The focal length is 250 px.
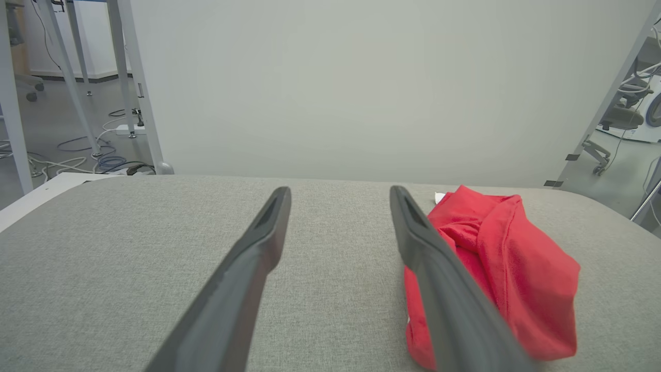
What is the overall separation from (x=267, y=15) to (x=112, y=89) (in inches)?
99.22

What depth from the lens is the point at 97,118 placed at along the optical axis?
5.161 ft

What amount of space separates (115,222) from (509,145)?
2.856 ft

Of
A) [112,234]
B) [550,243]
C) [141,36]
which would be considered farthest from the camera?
[141,36]

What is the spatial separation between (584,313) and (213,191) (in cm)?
49.7

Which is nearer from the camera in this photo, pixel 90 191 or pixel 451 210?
pixel 451 210

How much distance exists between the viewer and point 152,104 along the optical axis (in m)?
0.609

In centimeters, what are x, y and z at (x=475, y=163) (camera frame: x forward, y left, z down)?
(71.3, -41.8, -3.8)

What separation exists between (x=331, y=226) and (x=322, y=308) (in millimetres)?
119

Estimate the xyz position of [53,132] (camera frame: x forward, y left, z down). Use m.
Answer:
(1.339, 1.544, -0.249)

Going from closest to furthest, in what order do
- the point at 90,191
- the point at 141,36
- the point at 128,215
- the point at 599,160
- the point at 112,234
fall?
the point at 112,234
the point at 128,215
the point at 90,191
the point at 141,36
the point at 599,160

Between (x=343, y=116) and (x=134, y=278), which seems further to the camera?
(x=343, y=116)

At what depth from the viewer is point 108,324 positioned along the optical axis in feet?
0.669

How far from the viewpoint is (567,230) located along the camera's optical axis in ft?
1.315

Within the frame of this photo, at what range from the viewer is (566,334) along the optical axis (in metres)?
0.185

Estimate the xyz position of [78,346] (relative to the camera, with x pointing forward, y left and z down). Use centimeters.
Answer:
(18.7, 20.0, 13.6)

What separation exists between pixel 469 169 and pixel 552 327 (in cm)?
60.1

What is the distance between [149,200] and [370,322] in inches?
13.36

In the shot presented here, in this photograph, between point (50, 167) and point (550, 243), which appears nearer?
point (550, 243)

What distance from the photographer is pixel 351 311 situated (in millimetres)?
238

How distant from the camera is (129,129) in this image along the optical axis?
4.540 feet

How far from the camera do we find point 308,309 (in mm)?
236

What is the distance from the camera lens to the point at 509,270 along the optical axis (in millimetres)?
198
